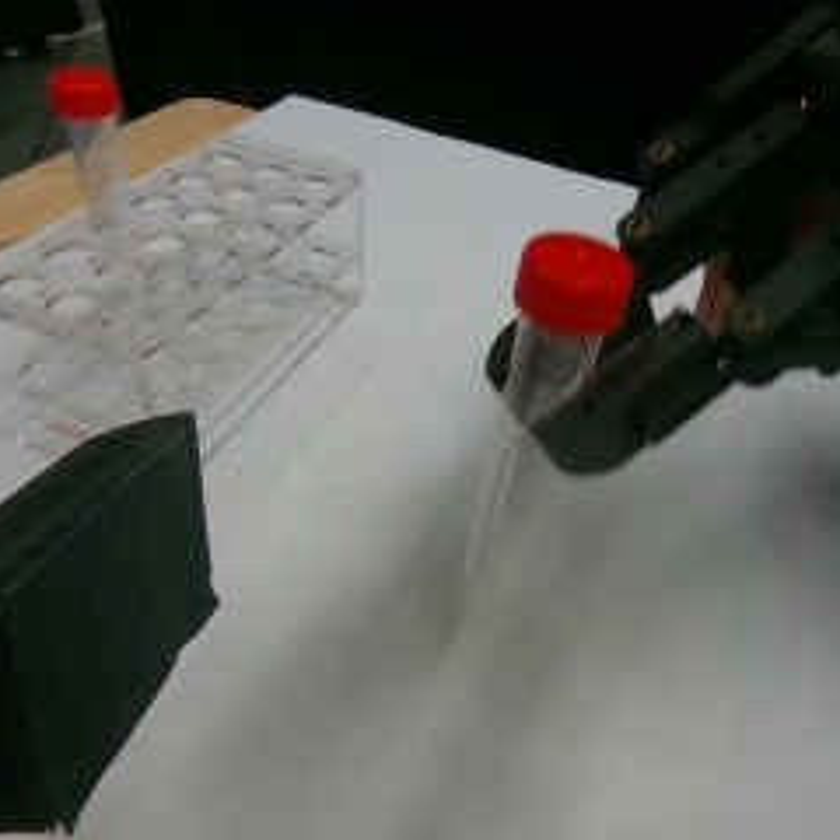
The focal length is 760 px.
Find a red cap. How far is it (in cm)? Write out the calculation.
Location: (575, 278)
Endpoints: (518, 271), (627, 298)
Size in pixels = √((627 - 518)² + (298 - 271)²) = 112 px
Actual size ≈ 2.0 cm
Distance from the camera = focal length × actual size / size in pixels = 760 × 2.0 / 112 = 13.6 cm
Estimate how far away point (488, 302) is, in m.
0.408
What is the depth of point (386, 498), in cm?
30.4
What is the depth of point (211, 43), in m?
1.385
